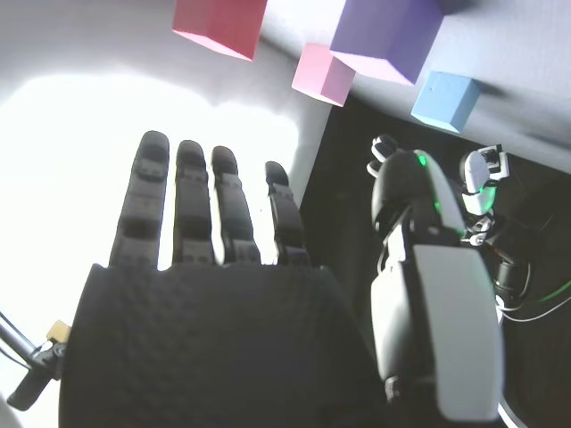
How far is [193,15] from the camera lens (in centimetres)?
29.1

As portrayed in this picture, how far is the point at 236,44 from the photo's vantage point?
0.308 metres

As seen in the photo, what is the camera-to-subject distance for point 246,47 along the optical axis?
31.7cm

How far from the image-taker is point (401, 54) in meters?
0.206

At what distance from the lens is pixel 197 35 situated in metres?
0.292

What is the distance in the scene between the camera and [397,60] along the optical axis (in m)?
0.206
